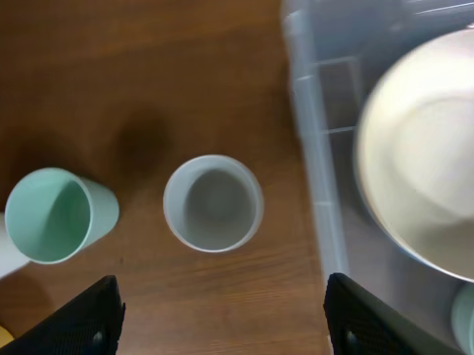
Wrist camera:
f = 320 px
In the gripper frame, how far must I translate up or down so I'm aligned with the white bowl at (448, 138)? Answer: It's 3 cm down in the gripper's frame.
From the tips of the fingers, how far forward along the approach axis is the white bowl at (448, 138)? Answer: I'd say 22 cm.
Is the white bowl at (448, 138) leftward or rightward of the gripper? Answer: Should be right.
